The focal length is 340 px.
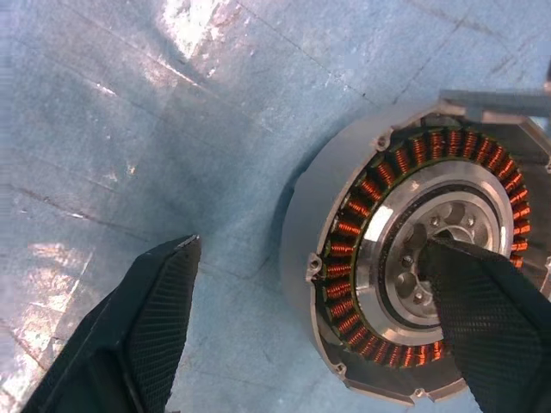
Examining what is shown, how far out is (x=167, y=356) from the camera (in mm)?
74

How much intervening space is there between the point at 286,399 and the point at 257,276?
0.07 meters

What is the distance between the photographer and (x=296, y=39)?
0.354 feet

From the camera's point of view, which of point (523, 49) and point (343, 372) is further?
point (523, 49)

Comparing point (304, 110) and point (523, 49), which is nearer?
point (304, 110)

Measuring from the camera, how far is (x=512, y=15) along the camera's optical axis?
14.0cm

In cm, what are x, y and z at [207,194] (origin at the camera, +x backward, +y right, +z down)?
(-10.9, -2.1, -0.4)

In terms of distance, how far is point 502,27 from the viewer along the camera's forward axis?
0.460 ft

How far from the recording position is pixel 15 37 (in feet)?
0.26

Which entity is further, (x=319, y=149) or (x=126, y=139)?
(x=319, y=149)

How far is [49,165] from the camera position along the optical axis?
3.56 inches

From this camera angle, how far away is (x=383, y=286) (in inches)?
4.01

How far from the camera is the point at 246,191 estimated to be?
114 mm

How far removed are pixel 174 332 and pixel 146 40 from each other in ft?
0.25

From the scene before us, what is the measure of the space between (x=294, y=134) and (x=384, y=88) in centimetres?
4.1

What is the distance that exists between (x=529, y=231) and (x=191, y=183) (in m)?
0.12

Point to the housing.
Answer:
[301,224]

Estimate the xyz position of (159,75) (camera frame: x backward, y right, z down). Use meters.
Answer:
(-0.095, -0.031, -0.037)
